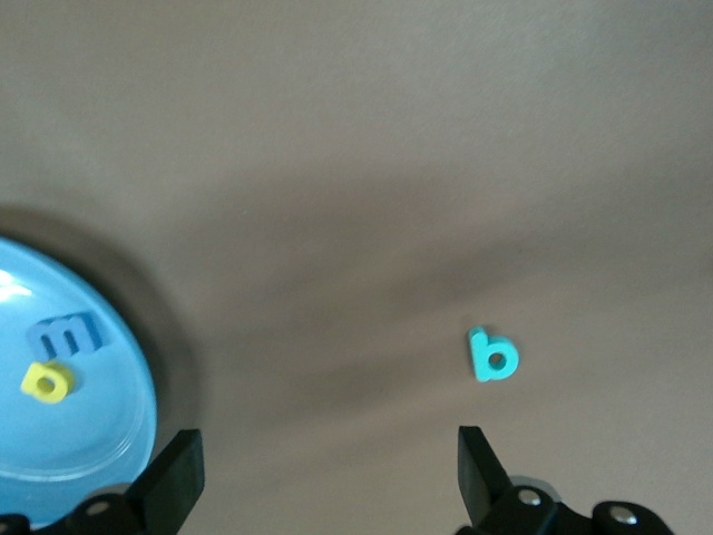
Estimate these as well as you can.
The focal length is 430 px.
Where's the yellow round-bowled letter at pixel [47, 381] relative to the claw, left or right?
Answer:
Going by the photo, left.
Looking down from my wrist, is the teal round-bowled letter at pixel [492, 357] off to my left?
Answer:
no
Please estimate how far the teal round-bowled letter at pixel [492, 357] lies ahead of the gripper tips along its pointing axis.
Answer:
The teal round-bowled letter at pixel [492, 357]: 3.3in.
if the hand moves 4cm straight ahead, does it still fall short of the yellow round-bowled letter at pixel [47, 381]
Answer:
yes
